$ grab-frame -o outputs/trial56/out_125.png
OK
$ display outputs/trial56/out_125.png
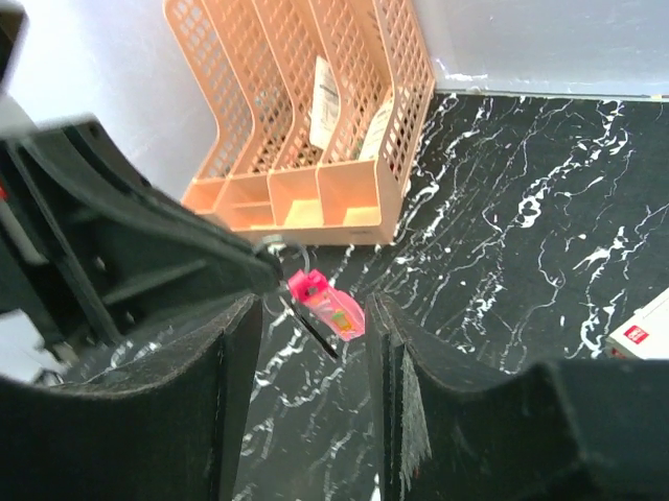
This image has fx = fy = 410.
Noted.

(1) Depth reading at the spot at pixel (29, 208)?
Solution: Somewhere near 16.1 cm.
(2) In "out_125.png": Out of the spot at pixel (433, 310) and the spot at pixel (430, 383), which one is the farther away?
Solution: The spot at pixel (433, 310) is deeper.
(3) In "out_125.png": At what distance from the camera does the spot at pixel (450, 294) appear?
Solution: Maybe 44.3 cm.
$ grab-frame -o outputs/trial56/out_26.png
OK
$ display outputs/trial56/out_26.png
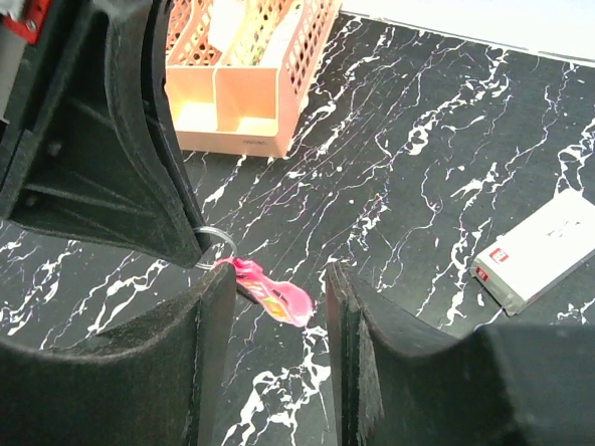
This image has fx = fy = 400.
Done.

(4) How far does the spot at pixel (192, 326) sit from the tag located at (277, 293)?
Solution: Looks like 13.4 cm.
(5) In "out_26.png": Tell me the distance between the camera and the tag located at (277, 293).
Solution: Roughly 21.9 cm from the viewpoint.
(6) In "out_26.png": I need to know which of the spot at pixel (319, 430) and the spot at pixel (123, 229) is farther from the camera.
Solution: That would be the spot at pixel (319, 430).
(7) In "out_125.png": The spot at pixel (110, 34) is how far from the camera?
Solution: About 62.9 cm.
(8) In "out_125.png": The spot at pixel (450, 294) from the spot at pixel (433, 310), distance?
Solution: The distance is about 2.5 cm.
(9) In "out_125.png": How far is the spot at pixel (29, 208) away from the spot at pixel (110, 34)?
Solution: Approximately 61.1 cm.
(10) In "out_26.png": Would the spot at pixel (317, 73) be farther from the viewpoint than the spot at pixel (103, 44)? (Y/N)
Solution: Y
